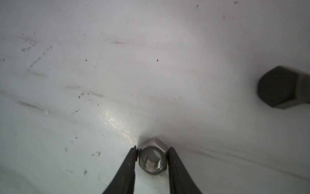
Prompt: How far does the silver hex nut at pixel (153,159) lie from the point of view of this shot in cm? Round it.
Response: 9 centimetres

